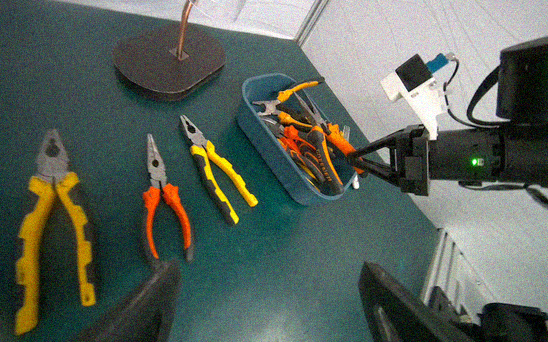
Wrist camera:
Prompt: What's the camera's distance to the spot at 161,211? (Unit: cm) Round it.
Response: about 24 cm

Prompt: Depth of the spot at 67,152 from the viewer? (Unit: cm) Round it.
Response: about 22 cm

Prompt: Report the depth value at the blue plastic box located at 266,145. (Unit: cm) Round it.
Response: about 32 cm

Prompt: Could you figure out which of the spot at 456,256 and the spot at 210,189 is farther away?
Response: the spot at 456,256

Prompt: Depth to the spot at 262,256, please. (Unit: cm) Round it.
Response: about 27 cm

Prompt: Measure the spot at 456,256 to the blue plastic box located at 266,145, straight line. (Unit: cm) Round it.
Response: about 61 cm

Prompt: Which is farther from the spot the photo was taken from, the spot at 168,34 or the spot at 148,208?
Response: the spot at 168,34

